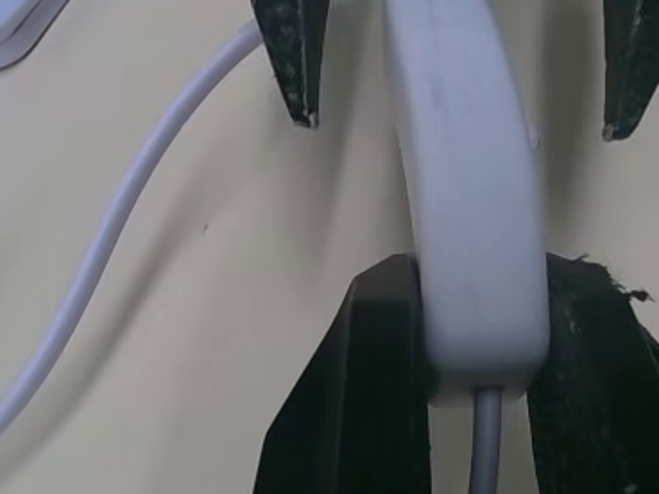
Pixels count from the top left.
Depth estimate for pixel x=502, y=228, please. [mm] 73
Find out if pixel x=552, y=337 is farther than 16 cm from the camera no
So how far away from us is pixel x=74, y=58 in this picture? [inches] 7.7
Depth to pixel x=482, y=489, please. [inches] 3.2
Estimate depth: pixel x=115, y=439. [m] 0.142
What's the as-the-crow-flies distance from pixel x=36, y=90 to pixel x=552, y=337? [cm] 16.5
